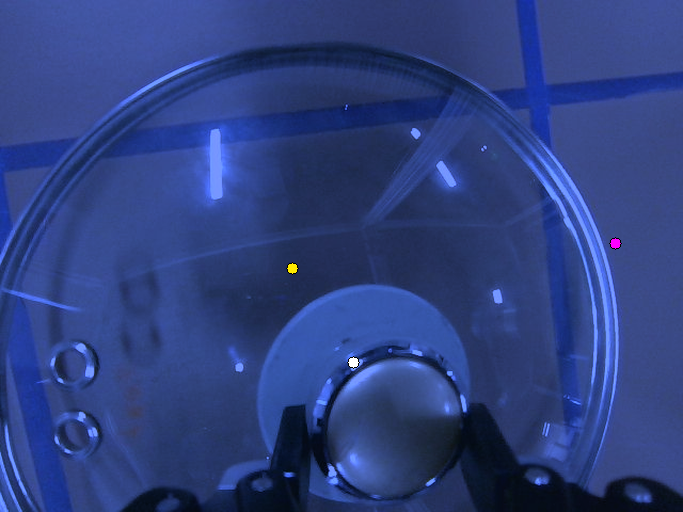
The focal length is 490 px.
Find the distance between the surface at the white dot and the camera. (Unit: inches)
5.3

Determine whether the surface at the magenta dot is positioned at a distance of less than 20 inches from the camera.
yep

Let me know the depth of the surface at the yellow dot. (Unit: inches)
8.4

